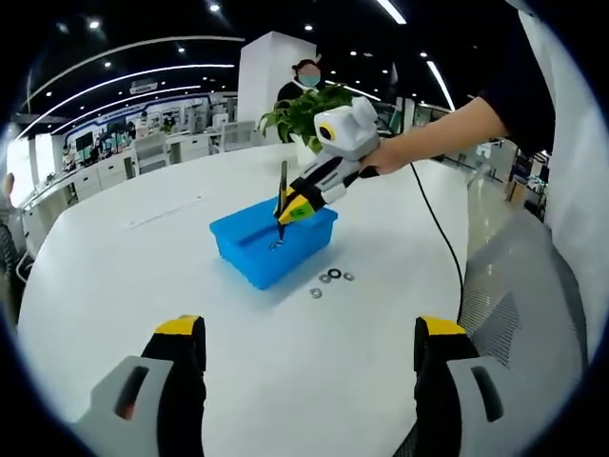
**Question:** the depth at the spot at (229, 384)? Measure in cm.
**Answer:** 13.4 centimetres.

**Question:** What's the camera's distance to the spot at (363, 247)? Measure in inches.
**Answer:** 13.2 inches.

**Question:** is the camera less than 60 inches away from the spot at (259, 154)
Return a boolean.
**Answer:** True

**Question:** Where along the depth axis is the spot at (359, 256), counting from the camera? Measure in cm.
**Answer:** 31.1 centimetres.

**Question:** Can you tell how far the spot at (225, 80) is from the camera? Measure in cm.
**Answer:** 418.0 centimetres.

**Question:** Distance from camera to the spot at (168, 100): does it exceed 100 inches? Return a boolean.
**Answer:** True

